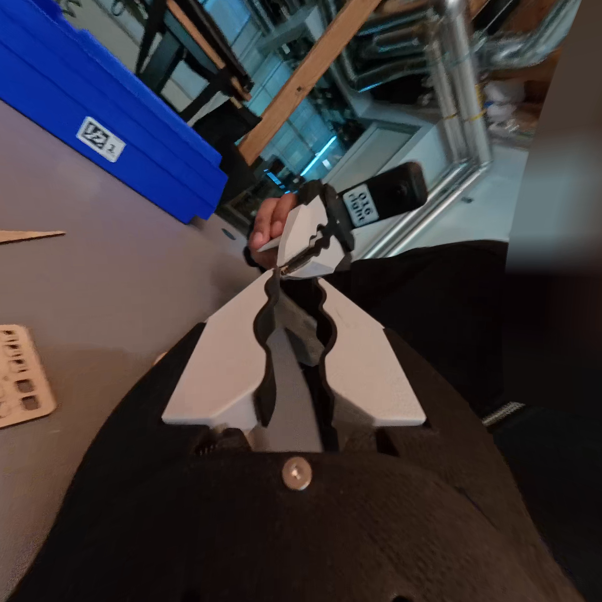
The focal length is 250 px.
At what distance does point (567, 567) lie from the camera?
15.4cm

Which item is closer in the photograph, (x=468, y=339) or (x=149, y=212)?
(x=468, y=339)

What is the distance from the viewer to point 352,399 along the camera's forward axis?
6.8 centimetres

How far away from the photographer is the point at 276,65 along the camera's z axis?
4.795 metres

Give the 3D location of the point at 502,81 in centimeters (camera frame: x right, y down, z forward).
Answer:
(194.8, -212.3, 243.8)

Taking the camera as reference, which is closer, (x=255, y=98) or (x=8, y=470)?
(x=8, y=470)

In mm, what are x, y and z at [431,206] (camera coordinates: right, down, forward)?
(1504, -1089, 2909)

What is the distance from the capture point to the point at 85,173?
0.958ft

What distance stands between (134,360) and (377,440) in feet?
0.556

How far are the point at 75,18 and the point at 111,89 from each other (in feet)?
17.644

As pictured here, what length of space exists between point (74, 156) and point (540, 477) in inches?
21.55

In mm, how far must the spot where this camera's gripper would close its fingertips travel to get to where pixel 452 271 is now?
261

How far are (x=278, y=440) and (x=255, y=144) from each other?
280.8 cm

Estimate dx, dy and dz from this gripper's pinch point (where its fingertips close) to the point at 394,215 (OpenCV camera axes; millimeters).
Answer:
(96, -73, 107)

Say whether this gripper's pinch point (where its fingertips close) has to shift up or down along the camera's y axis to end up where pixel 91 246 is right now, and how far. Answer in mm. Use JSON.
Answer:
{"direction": "up", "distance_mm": 32}

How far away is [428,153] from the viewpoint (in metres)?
2.838

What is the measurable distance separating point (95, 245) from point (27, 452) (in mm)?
173

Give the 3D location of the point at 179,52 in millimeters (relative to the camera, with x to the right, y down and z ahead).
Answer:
(-637, -1305, 1328)

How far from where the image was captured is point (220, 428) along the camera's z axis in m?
0.063

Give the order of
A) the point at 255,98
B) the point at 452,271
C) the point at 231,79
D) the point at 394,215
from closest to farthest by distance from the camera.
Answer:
1. the point at 394,215
2. the point at 452,271
3. the point at 231,79
4. the point at 255,98

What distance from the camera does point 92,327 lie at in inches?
6.46

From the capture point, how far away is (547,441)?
189 mm

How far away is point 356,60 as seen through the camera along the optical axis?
3.207 m

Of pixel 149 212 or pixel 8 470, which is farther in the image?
pixel 149 212

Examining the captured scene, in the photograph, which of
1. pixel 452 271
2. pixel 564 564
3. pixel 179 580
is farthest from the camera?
pixel 452 271

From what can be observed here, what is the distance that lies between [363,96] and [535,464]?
4.716 meters

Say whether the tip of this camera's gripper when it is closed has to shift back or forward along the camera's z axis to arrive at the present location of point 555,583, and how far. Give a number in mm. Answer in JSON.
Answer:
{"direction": "back", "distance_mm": 112}
